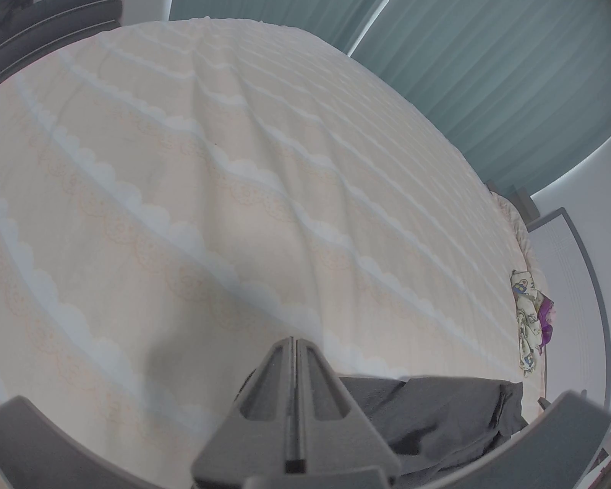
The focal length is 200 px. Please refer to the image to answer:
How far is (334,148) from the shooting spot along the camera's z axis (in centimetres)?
22.7

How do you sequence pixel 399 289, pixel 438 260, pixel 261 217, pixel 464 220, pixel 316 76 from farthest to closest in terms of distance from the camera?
pixel 464 220, pixel 316 76, pixel 438 260, pixel 399 289, pixel 261 217

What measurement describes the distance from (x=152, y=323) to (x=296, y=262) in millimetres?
94

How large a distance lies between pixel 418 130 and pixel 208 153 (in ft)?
2.231

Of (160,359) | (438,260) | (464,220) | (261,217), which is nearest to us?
(160,359)

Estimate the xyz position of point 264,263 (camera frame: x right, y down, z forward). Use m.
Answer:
(-0.026, 0.012, 0.125)

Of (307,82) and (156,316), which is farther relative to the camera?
(307,82)

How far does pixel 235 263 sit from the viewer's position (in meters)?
0.116

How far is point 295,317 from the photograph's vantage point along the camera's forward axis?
120 mm

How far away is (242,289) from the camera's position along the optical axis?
113mm

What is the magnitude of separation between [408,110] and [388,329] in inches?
34.44

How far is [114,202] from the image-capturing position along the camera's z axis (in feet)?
0.301

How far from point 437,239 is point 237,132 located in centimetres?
29.4

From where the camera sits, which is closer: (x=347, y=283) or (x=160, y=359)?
(x=160, y=359)

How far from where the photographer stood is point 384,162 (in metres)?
0.280

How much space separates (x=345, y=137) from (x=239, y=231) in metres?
0.217

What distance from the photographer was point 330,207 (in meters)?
0.175

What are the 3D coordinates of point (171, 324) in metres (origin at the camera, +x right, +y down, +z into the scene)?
(-0.069, 0.042, 0.086)

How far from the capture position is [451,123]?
41.47 inches

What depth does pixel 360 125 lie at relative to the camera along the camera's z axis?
1.010ft

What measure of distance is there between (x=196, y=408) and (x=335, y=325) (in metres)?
0.098

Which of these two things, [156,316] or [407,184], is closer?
[156,316]

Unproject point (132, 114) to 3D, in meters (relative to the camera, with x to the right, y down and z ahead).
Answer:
(-0.152, -0.115, 0.117)
